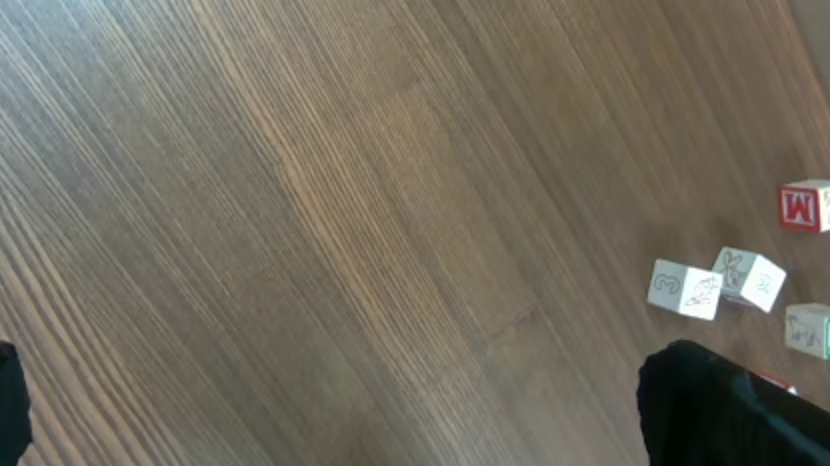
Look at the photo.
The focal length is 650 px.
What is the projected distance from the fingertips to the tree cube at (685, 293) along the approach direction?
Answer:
25.7 centimeters
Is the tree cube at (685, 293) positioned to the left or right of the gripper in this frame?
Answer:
right
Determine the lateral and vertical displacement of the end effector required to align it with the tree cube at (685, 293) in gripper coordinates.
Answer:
right: 21.4 centimeters, then down: 19.0 centimeters
